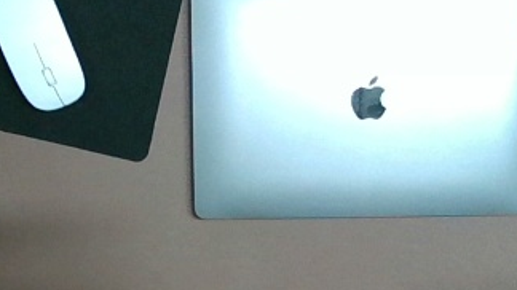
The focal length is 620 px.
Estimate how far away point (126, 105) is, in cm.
54.7
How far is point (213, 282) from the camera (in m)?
0.572
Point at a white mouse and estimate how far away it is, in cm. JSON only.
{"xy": [26, 21], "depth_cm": 51.7}
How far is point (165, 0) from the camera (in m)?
0.532
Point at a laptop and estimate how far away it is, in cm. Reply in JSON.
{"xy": [370, 93], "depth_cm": 53.7}
